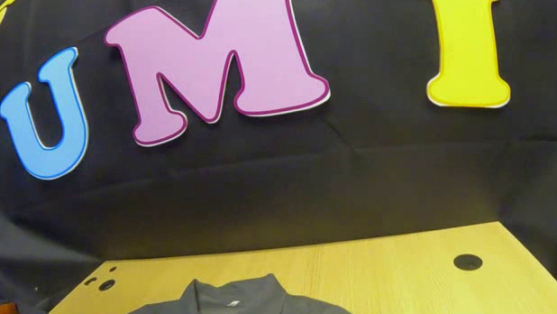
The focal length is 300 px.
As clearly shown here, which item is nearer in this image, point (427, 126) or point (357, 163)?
point (427, 126)

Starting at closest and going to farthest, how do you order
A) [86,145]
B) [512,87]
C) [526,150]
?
[512,87], [526,150], [86,145]

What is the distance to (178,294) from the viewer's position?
0.51 metres

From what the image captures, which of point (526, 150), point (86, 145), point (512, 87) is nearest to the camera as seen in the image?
point (512, 87)

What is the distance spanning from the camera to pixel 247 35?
419 mm

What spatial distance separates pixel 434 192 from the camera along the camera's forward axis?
48.5cm

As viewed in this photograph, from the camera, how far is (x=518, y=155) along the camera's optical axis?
1.361 feet

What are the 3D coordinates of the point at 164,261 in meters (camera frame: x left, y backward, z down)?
(0.304, -0.668, 0.291)

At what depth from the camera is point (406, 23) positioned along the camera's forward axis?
0.37 m

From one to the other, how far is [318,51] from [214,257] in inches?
21.13

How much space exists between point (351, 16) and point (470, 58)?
198 mm

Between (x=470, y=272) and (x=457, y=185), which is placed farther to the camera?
(x=457, y=185)

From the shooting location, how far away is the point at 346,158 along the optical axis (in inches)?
18.95

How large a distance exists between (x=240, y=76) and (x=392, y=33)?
0.799 ft

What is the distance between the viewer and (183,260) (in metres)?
0.65

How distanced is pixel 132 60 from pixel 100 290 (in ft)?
2.06

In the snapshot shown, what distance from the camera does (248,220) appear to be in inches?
22.62

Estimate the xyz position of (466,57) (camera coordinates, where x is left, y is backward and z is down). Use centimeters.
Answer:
(-28.4, -36.7, -20.3)

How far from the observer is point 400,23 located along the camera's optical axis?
0.37 m

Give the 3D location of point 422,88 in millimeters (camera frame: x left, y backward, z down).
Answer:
(-218, -408, -134)

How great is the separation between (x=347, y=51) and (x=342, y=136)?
15.7 centimetres

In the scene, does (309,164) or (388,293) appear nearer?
(388,293)

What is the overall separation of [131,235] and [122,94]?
1.312ft
